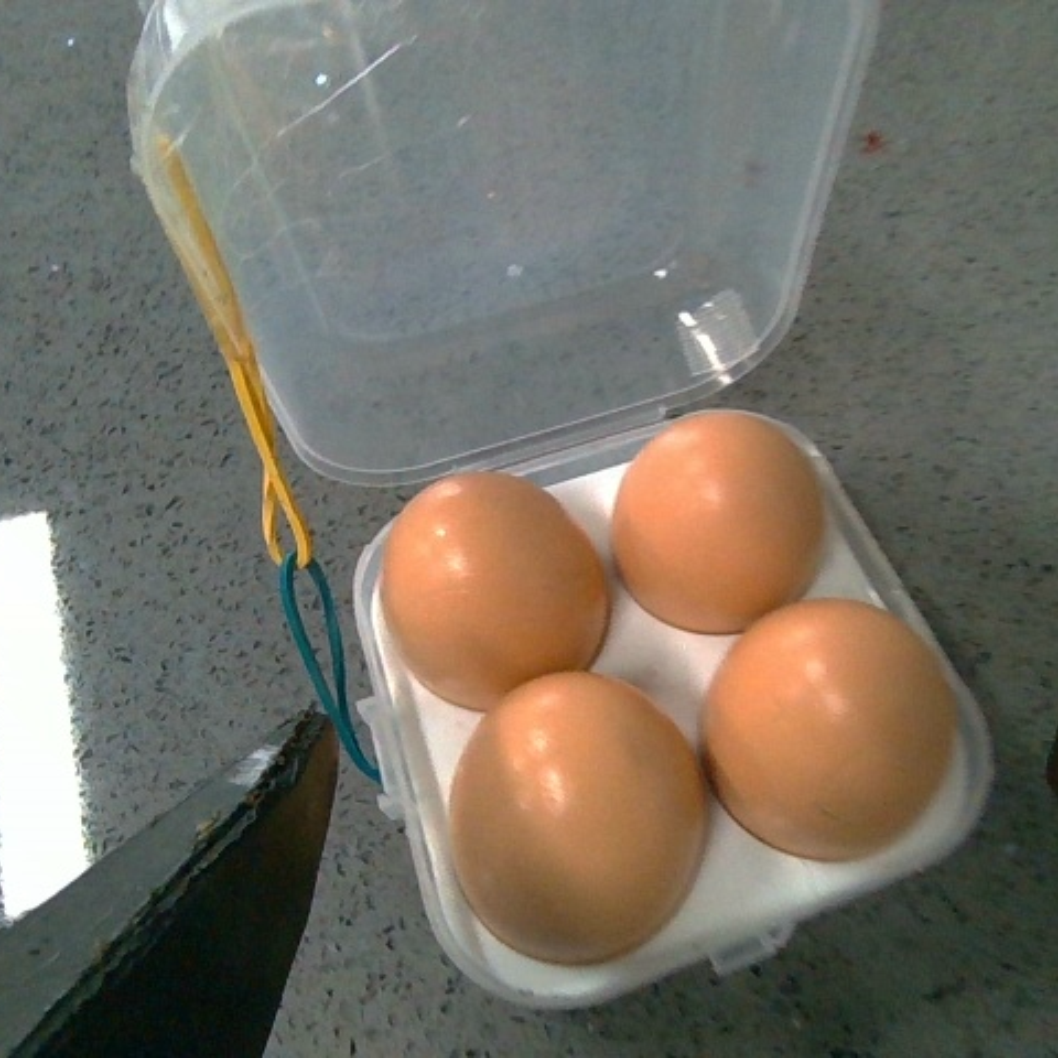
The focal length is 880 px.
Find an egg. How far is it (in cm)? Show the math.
Pixel: (574, 812)
Opposite edges: (512, 949), (641, 691)
Size in pixels = sqrt((641 - 512)^2 + (949 - 691)^2) = 288 px
Physical size: about 4.4 cm
Distance = focal length * physical size / size in pixels = 880 * 4.4 / 288 = 13.4 cm
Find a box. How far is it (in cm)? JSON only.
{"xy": [631, 964], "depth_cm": 13.8}
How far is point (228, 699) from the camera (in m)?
0.198
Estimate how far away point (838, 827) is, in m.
0.136
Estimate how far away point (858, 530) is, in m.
0.175
